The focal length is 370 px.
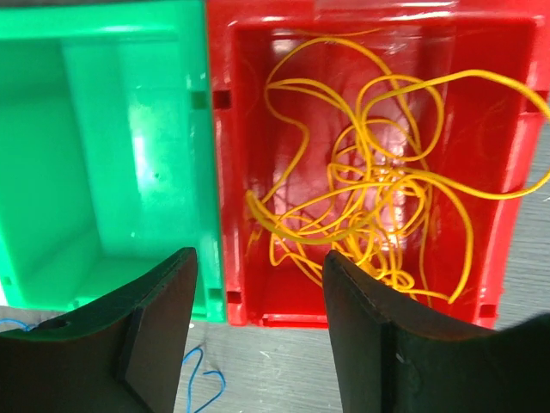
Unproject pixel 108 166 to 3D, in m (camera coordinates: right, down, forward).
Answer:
(-0.108, -0.026, 0.238)

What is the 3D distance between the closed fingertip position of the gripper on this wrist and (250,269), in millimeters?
35

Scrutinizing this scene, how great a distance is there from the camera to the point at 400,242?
23.3 cm

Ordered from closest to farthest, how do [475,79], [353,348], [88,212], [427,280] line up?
[353,348] < [475,79] < [427,280] < [88,212]

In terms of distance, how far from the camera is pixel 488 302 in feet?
0.530

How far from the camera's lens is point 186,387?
1.023ft

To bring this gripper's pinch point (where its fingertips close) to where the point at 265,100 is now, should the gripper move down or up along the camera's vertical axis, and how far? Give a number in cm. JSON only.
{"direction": "up", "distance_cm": 7.7}

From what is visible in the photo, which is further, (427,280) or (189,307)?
(427,280)

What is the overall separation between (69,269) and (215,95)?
16.0 centimetres

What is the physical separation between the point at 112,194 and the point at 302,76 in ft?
0.477

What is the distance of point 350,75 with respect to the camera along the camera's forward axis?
202 millimetres

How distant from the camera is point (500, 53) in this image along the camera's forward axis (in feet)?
0.455

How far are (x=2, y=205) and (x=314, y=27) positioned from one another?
0.541 ft

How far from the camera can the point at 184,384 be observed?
1.018ft

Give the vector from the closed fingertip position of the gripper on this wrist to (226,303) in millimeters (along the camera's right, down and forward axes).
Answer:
(-16, 26, 27)

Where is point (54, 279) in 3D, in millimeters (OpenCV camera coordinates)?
(-130, 43, 213)

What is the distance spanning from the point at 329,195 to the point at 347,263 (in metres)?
0.110

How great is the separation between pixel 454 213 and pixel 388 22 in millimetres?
97

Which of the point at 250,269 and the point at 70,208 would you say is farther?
the point at 70,208

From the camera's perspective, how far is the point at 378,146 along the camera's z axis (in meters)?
0.212

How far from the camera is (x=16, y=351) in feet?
0.144

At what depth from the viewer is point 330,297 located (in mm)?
130

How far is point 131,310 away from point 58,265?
166mm

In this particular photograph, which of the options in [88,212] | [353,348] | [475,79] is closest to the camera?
[353,348]

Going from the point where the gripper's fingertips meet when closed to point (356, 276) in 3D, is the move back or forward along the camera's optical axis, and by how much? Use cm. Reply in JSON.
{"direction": "back", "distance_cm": 4.0}

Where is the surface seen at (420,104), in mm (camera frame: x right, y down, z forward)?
(79, -55, 203)

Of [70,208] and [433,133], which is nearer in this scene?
[433,133]
